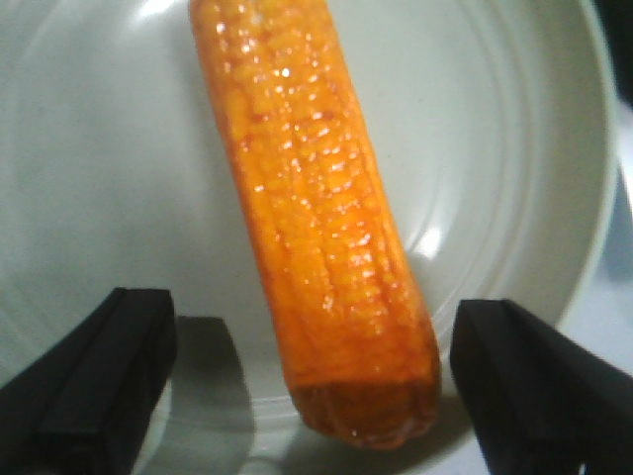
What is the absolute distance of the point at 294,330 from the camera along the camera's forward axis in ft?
0.352

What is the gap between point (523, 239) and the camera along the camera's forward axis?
143 mm

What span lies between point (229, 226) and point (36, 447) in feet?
0.281

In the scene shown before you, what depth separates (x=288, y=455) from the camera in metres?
0.138

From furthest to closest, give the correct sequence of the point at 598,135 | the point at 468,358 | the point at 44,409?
the point at 598,135
the point at 468,358
the point at 44,409

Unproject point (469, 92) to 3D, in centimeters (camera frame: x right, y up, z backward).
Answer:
(4.6, 3.8, -14.9)

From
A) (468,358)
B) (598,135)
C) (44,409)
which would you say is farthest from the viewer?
(598,135)

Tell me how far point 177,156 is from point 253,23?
0.052 meters

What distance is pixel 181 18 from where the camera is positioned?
0.144 m

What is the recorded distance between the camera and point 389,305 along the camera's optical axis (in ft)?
0.351

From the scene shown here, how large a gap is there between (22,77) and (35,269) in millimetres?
55

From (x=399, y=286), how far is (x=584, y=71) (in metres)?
0.080

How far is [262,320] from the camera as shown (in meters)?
0.148

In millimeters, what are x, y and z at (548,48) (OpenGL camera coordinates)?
(65, 47, -137)

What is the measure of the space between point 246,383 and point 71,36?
114mm

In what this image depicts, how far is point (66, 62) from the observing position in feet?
0.463

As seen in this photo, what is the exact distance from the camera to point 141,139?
14.4 centimetres

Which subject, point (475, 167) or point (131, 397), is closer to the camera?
point (131, 397)

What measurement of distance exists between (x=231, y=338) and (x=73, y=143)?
0.074m

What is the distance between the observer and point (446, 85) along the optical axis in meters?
0.150

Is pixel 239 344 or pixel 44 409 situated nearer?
pixel 44 409

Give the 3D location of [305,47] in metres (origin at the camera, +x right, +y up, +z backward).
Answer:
(-0.003, 0.037, -0.108)

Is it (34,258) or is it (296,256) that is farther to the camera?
(34,258)
